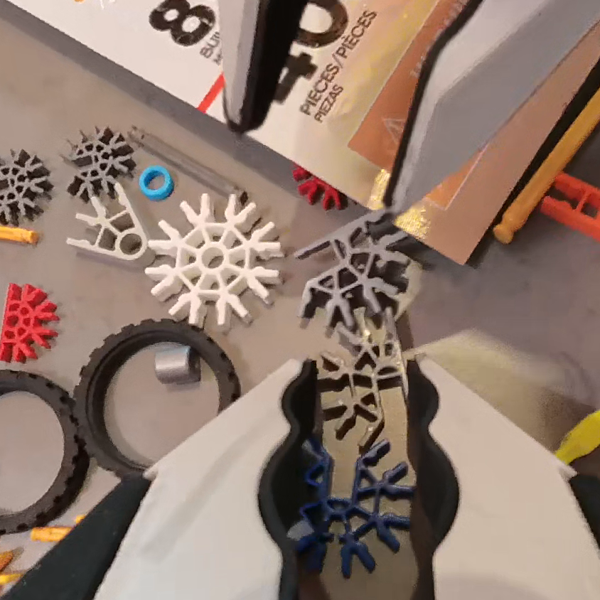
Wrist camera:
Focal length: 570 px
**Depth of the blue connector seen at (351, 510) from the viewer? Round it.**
5 inches

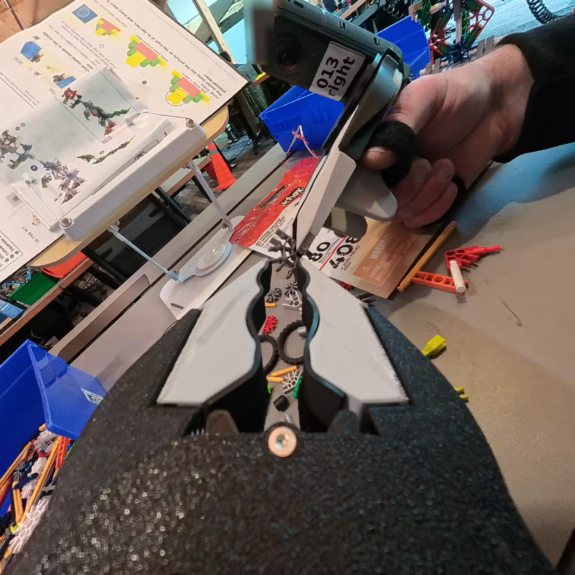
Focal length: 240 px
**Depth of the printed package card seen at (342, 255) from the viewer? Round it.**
10 inches

